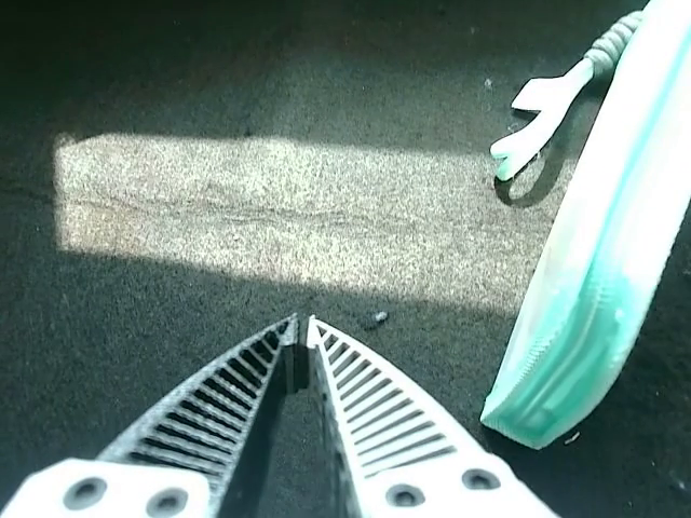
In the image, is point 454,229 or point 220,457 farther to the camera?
point 454,229

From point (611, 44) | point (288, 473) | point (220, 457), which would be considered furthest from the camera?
point (611, 44)

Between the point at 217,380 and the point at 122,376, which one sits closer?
the point at 217,380

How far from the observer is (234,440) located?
0.296 ft

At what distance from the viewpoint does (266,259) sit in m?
0.26

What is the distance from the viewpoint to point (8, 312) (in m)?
0.26

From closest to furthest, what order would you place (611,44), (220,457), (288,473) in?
(220,457) → (288,473) → (611,44)

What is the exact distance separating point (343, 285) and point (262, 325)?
0.145 feet

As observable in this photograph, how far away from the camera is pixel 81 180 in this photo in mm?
296

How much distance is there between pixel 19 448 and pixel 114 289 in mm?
83

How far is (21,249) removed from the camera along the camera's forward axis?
0.906 feet

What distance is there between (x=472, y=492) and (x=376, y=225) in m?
0.19

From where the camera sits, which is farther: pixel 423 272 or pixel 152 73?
pixel 152 73

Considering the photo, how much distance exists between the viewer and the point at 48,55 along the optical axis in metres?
0.36

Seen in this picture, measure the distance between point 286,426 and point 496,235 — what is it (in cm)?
13.7

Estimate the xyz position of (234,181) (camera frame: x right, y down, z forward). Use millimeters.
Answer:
(-65, -44, 283)

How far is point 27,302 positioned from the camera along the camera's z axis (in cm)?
25.9

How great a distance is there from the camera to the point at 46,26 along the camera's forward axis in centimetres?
38.3

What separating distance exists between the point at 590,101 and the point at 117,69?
1.030 feet

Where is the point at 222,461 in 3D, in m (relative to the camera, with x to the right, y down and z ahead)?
(-0.021, 0.035, 0.085)

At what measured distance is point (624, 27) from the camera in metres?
0.30

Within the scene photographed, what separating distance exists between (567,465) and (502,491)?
14.8cm

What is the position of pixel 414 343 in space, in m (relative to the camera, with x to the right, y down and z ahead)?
(0.031, 0.039, 0.224)
